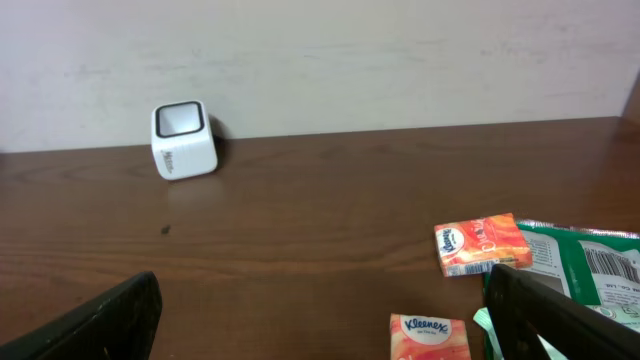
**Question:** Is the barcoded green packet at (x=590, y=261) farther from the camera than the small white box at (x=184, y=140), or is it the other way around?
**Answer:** small white box

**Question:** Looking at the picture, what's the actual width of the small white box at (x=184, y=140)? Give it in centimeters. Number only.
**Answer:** 8.7

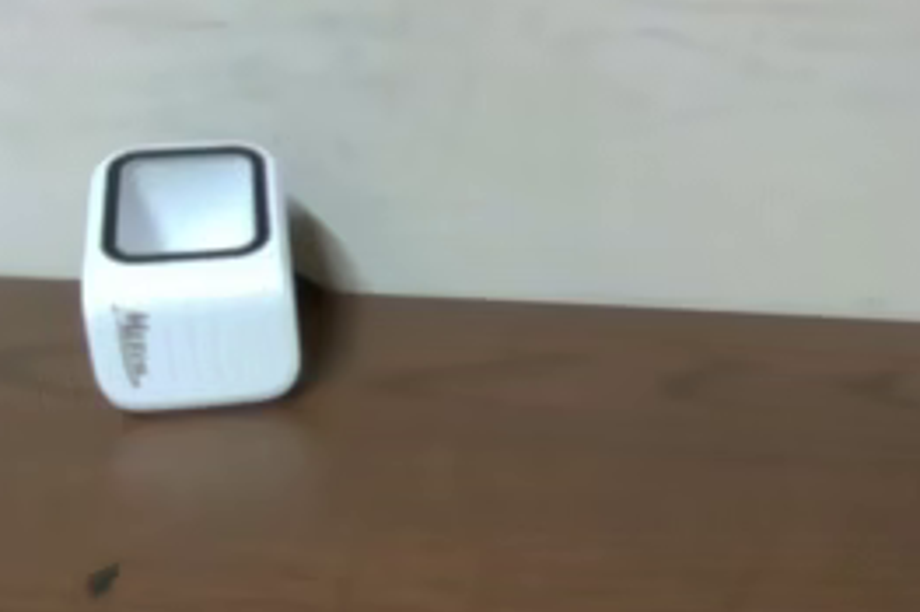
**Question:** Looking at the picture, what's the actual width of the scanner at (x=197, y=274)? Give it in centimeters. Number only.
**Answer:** 8.4

